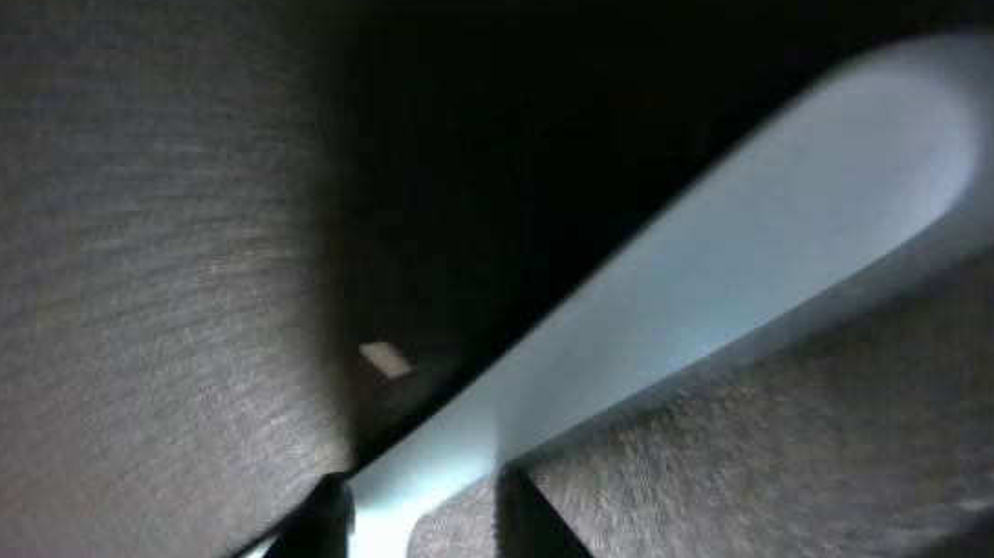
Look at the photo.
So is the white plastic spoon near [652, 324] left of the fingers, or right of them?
Right, as far as I can tell.

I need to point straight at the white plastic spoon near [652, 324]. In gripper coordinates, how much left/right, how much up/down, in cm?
Move the gripper 3.3 cm right and 3.2 cm up.

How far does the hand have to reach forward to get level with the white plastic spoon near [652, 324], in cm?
I'd say 0.7 cm.

